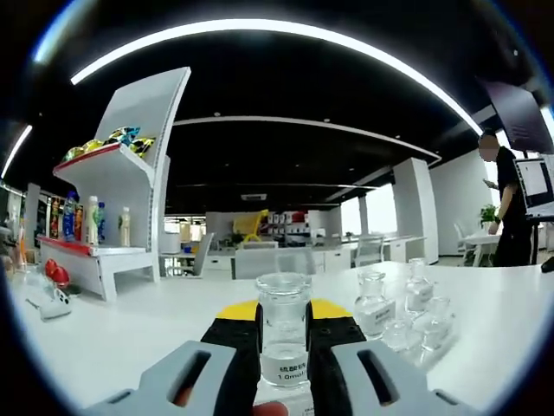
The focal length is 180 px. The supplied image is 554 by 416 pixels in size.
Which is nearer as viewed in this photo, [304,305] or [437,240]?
[304,305]

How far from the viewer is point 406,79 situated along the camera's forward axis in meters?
1.622

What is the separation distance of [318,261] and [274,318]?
90.73 inches

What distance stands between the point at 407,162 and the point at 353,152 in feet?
4.681

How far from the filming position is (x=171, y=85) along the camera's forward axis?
79.6cm

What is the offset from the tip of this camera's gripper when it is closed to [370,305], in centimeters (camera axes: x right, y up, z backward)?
(11.3, -6.8, -6.3)

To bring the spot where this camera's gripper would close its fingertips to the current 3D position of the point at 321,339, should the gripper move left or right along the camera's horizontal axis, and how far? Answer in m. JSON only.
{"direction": "right", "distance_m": 0.019}

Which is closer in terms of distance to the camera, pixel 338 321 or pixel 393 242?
pixel 338 321

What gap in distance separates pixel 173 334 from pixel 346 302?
476 mm

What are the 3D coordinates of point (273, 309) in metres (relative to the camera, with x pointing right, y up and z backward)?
(-0.005, -0.057, -0.094)

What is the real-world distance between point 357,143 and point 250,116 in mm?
2142

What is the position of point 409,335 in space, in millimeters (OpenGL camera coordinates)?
(152, -151, -141)

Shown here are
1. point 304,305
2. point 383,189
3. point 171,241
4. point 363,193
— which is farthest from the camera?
point 363,193

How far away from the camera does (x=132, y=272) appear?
0.747m

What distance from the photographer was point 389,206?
15.076ft

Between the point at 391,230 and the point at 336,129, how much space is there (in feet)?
10.520

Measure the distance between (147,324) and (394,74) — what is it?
309.9cm

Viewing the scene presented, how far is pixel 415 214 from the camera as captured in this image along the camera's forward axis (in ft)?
10.959

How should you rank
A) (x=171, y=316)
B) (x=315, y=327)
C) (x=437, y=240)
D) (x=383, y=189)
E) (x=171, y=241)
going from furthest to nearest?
1. (x=383, y=189)
2. (x=437, y=240)
3. (x=171, y=241)
4. (x=171, y=316)
5. (x=315, y=327)

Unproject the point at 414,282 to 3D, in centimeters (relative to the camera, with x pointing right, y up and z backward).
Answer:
(21.3, -11.6, -22.4)

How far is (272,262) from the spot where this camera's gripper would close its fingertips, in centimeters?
90.5

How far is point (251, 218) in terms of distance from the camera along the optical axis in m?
2.542

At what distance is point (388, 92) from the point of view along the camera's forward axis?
1960 mm

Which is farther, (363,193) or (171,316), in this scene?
(363,193)

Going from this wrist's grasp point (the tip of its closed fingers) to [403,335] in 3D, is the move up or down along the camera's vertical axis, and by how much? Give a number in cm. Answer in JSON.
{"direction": "down", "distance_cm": 9.8}

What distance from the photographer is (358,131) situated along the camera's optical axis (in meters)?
2.801

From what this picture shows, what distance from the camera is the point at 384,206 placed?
476.5 centimetres
